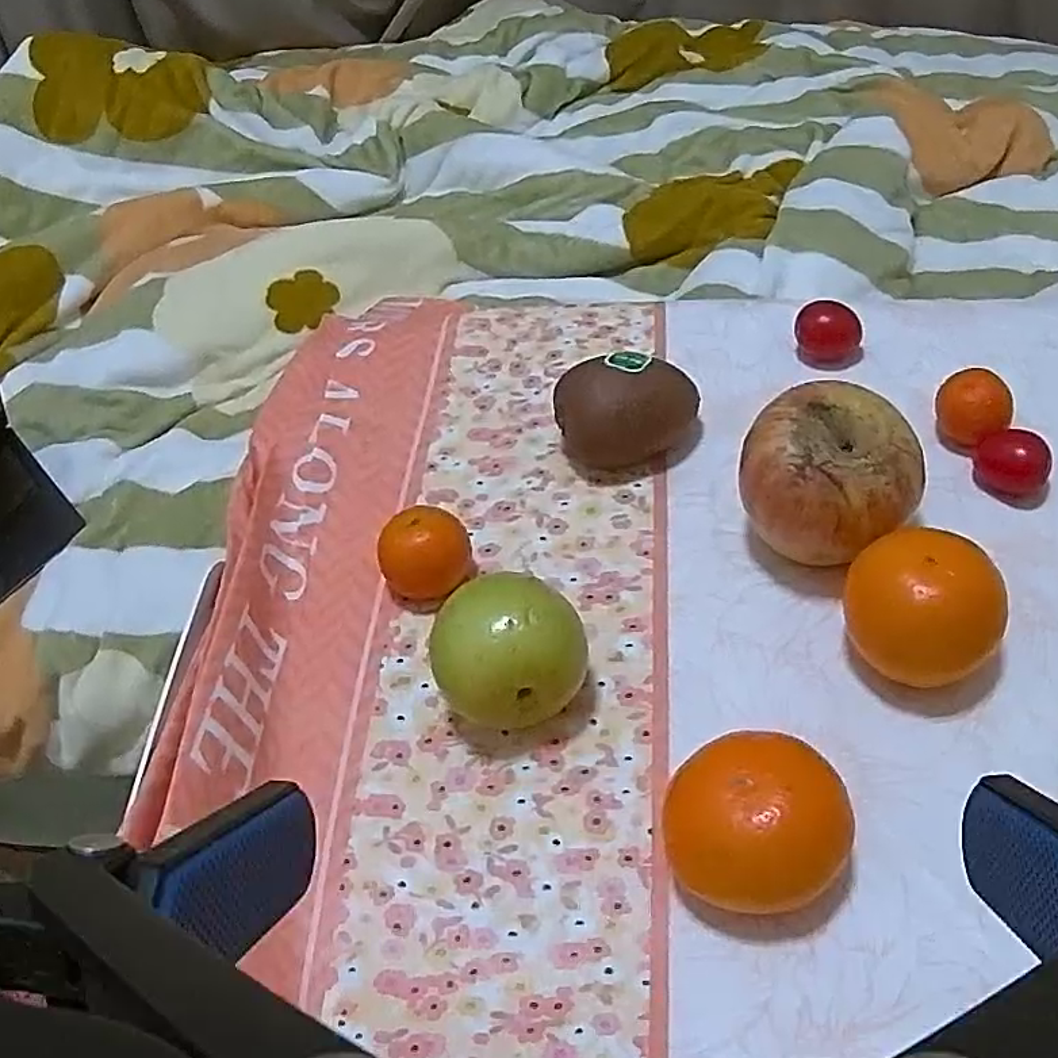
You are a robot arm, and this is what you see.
### Test: the kiwi @ (623,407) width greater than 8 cm? Answer yes or no.
No.

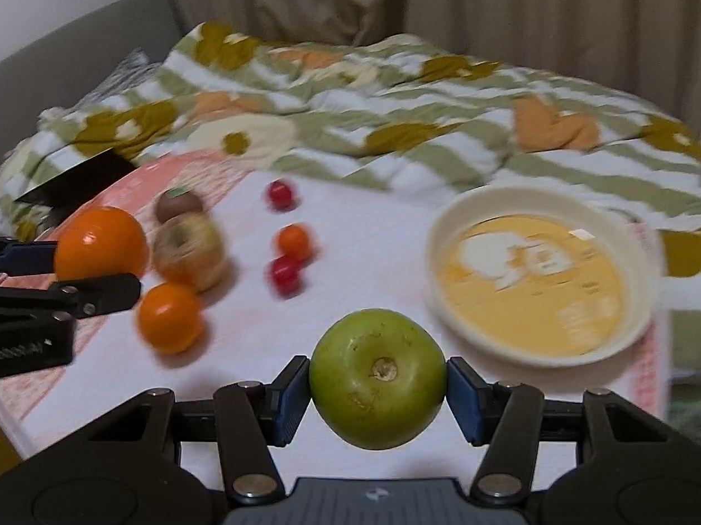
### Test: the small orange fruit @ (293,241) width greater than 2 cm? Answer yes or no.
Yes.

